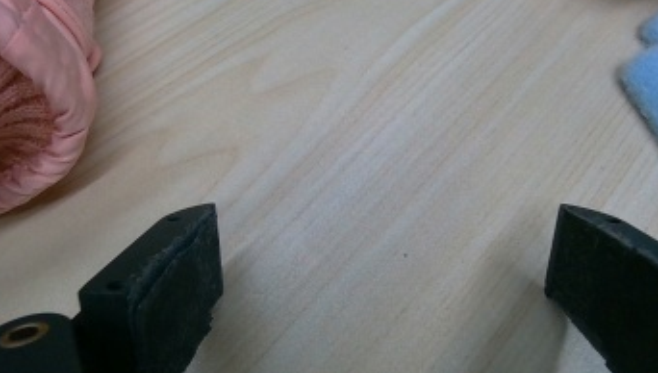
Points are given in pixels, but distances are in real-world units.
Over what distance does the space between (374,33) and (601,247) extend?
4.08 inches

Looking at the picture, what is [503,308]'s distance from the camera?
0.098 m

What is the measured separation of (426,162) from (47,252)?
10.4 centimetres

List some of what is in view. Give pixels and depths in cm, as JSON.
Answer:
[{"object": "pink cuff", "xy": [8, 87], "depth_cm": 9.0}]

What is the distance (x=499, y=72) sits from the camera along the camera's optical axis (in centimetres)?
13.6

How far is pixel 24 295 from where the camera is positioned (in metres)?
0.104

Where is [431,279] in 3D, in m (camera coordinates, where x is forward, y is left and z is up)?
(0.102, -0.026, -0.023)

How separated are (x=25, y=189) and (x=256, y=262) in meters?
0.058

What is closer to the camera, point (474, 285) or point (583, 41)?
point (474, 285)

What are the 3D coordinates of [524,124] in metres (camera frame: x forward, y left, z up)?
(0.125, -0.059, 0.019)

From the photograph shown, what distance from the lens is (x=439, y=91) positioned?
5.21 inches

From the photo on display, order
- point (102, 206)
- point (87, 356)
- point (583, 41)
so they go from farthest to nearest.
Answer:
point (583, 41) → point (102, 206) → point (87, 356)

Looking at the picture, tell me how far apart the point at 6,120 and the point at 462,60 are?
0.126 meters

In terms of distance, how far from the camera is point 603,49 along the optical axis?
0.139 metres

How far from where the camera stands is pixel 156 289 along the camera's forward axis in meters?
0.064

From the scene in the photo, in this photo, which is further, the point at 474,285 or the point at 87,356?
the point at 474,285

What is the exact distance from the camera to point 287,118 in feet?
0.424

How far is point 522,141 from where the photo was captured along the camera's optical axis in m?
0.122
